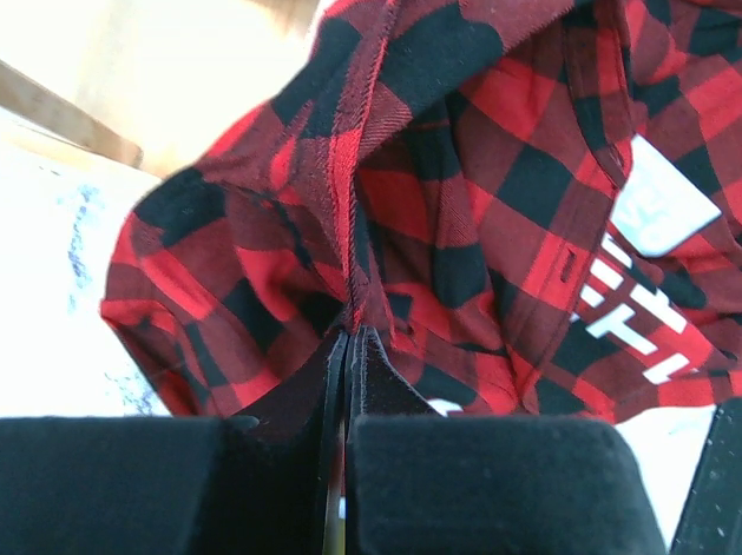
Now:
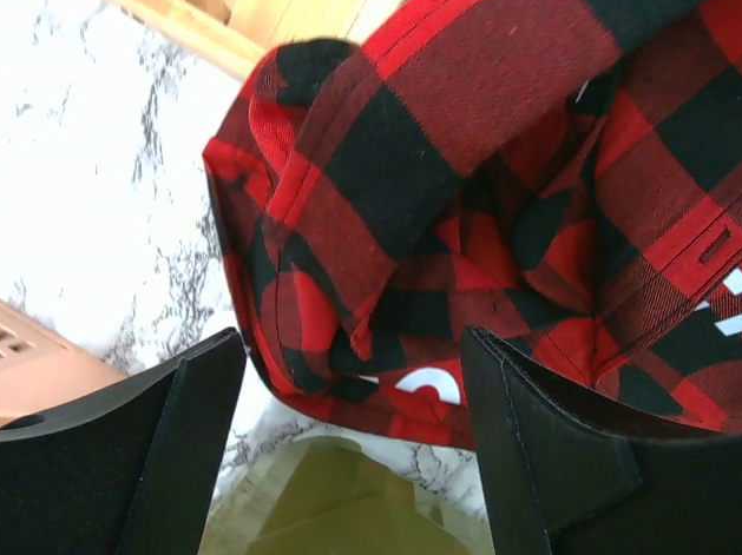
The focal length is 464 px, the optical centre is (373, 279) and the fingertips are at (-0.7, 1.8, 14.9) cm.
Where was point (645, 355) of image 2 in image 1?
[548, 366]
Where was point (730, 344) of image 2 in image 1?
[601, 344]
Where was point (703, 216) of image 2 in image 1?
[552, 247]
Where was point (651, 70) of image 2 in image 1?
[476, 159]
